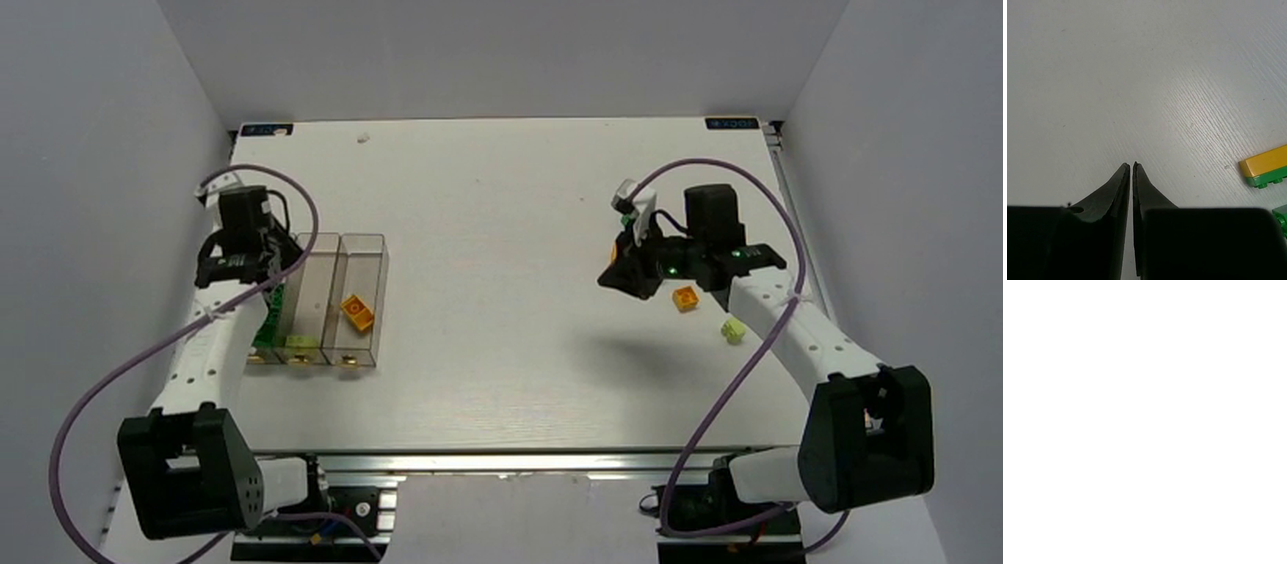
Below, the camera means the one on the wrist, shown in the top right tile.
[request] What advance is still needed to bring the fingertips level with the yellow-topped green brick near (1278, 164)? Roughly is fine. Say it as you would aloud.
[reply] five centimetres
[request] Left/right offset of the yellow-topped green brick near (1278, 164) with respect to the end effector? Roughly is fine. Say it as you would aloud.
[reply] right fifteen centimetres
